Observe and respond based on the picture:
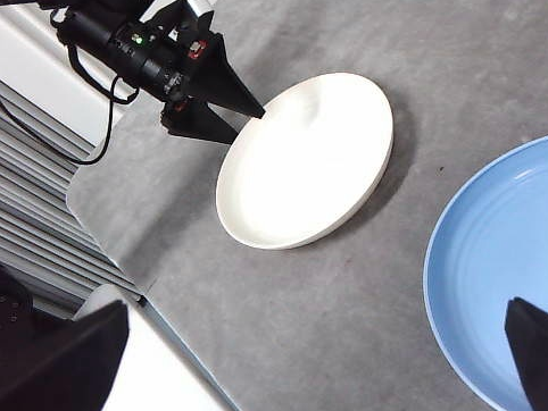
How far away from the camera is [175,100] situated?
1.577 feet

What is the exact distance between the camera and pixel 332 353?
1.282ft

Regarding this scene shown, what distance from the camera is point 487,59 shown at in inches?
17.10

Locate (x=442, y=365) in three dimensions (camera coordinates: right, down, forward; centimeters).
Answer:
(11.2, 10.6, 33.6)

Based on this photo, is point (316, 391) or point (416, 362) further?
point (316, 391)

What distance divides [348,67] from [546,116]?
22.9 centimetres

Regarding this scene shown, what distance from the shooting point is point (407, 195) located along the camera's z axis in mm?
417

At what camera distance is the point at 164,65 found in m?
0.453

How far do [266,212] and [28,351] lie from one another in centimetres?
40.5

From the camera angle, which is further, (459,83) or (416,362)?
(459,83)

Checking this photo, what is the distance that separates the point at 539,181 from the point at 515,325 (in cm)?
26.8

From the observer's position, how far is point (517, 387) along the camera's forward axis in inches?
11.64

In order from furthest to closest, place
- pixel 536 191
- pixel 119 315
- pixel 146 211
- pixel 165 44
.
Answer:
pixel 146 211
pixel 165 44
pixel 536 191
pixel 119 315

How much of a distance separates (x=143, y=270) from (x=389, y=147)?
1.025 feet

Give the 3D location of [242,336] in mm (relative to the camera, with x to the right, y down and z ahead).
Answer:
(-27, 114, 453)

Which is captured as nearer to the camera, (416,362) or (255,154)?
(416,362)

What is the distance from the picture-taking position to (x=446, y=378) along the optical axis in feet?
1.085

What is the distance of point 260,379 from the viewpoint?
16.50 inches

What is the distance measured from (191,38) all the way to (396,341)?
1.015 feet

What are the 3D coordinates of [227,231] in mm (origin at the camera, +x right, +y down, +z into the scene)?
(-43, 24, 488)

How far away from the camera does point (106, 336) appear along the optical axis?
115mm

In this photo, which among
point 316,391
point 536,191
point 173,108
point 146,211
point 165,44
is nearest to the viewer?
point 536,191

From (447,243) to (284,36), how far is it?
15.67 inches
